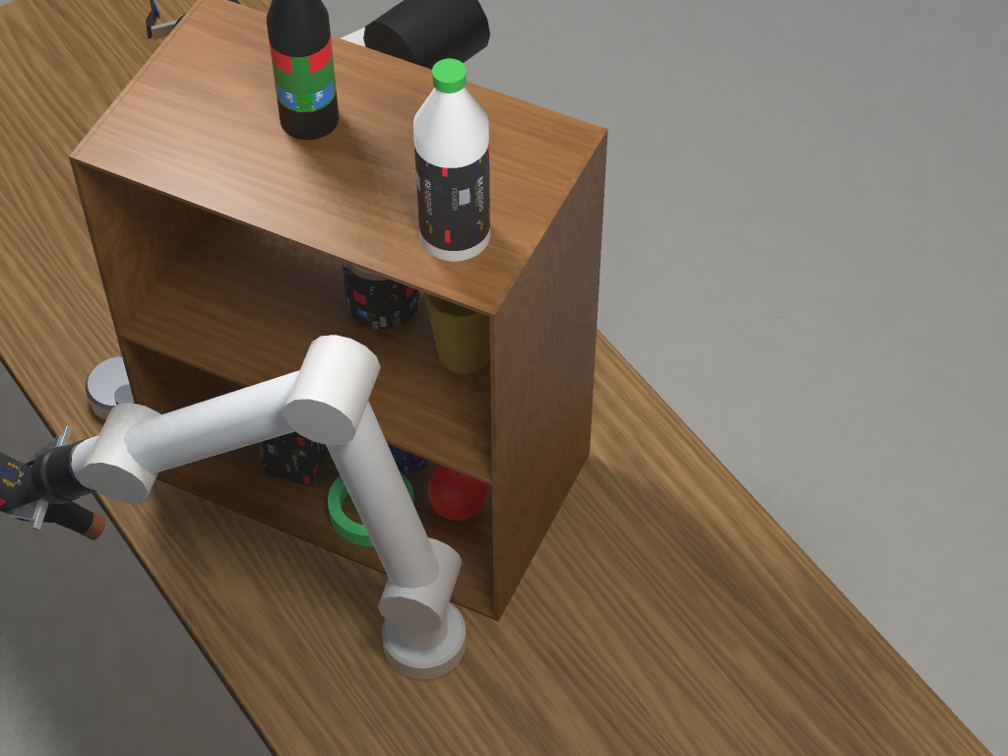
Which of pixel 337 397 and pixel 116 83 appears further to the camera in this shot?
pixel 116 83

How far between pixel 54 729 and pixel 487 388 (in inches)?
52.78

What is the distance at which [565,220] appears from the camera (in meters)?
1.95

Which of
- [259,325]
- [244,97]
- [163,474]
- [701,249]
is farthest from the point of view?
[701,249]

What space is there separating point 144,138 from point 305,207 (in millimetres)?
192

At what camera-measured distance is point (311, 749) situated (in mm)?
2210

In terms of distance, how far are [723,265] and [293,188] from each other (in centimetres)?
188.6

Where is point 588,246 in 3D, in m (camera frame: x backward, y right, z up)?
(-2.073, 0.089, 0.139)

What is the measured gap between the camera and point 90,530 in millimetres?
2305

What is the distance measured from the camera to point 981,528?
3362 mm

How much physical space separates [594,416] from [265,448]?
0.42 metres

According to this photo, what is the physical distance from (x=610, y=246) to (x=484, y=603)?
1533 millimetres

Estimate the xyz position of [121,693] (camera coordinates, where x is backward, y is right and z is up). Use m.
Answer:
(-3.180, -0.622, -0.513)

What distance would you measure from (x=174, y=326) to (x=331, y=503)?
0.32m

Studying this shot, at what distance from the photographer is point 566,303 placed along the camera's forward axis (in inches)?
81.61

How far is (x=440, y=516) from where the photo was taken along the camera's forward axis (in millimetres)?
2388

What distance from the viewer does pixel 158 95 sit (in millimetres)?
2008

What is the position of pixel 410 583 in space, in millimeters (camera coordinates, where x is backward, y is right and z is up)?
(-2127, -101, -223)

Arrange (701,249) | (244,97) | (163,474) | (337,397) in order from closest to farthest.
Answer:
1. (337,397)
2. (244,97)
3. (163,474)
4. (701,249)

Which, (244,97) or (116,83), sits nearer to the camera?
(244,97)

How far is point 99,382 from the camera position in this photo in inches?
97.38

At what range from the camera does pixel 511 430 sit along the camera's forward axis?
2.05 m

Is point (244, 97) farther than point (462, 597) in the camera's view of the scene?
No
